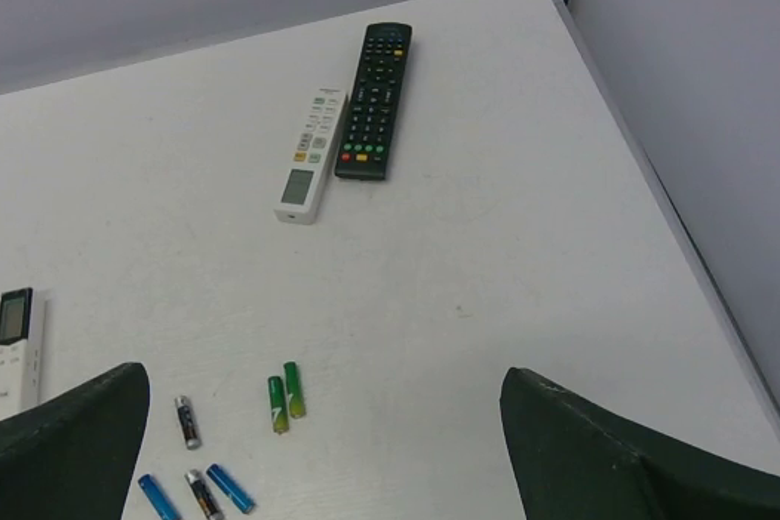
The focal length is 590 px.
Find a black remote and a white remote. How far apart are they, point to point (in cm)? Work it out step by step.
Black remote: at (377, 86), depth ~ 55.6 cm
White remote: at (312, 163), depth ~ 52.9 cm
Difference across the image ~ 10.1 cm
Depth difference = 55.6 - 52.9 = 2.7 cm
Distance = sqrt(difference across the image**2 + depth difference**2) = sqrt(10.1**2 + 2.7**2) = 10.5 cm
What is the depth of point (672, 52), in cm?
48.0
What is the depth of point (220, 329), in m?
0.489
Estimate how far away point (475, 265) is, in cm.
48.3
